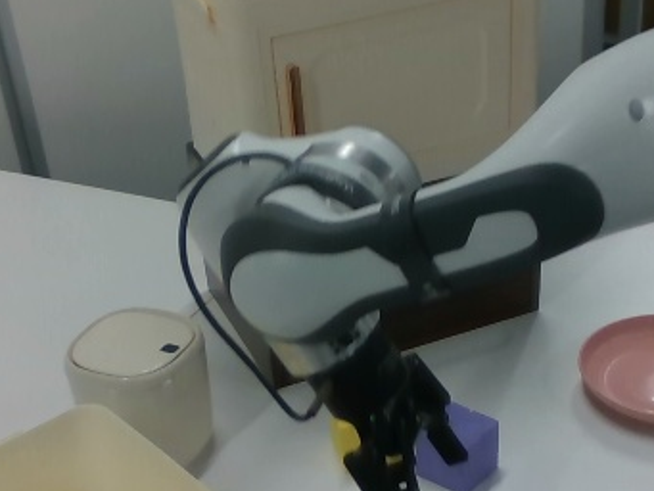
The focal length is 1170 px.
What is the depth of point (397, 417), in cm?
93.3
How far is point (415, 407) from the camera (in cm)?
95.0
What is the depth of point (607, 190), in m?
0.667
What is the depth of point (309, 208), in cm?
75.1
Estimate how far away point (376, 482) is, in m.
0.900
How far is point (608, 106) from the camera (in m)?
0.662
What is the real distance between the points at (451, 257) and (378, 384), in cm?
22.6
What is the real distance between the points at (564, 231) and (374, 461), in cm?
28.8
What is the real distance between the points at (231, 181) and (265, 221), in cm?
11.2
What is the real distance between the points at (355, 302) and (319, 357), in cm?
15.6
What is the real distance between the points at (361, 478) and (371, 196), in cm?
23.8
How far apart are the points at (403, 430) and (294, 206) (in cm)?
25.1
